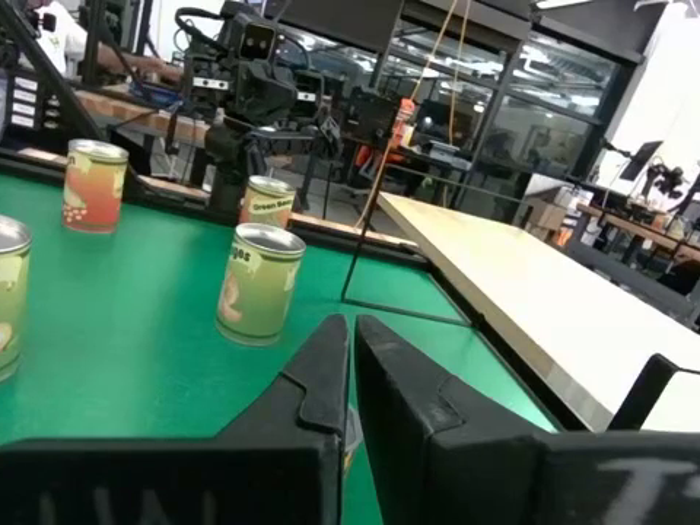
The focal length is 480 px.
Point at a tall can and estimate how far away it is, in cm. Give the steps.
Pixel: (95, 169)
Edges: (89, 230), (99, 142)
Size in the image = √((99 − 89)² + (230 − 142)²) = 89 px
Actual size ≈ 10.5 cm
Depth = focal length × actual size ÷ size in the image = 480 × 10.5 ÷ 89 = 56.6 cm
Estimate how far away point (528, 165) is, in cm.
517.7
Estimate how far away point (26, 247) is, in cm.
29.3
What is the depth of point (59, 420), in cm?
29.5
